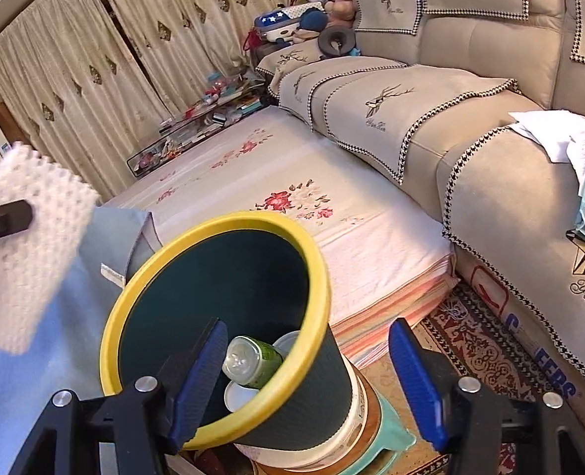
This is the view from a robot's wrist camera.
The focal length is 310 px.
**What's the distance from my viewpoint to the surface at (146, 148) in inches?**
93.0 inches

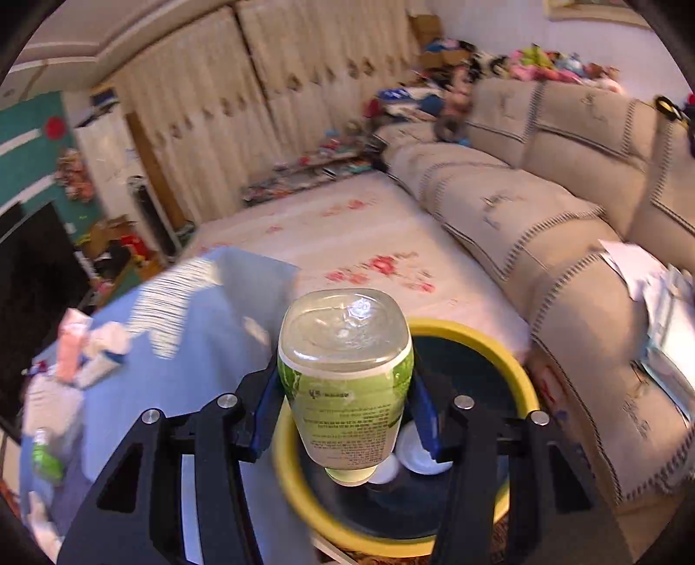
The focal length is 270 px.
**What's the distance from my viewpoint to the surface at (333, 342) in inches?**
3.6 inches

